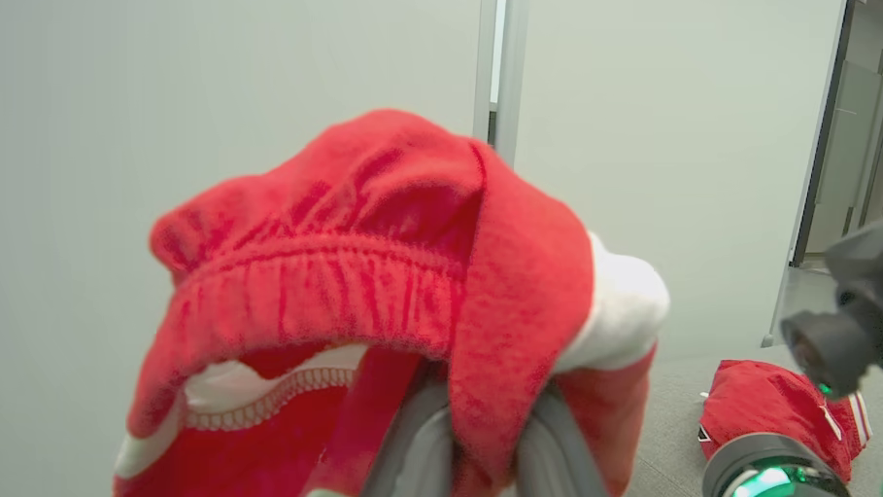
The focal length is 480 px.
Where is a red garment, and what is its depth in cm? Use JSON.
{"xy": [778, 408], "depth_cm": 47.1}
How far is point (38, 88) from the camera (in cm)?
51.9
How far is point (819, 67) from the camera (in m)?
1.217
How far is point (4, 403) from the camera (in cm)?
57.8
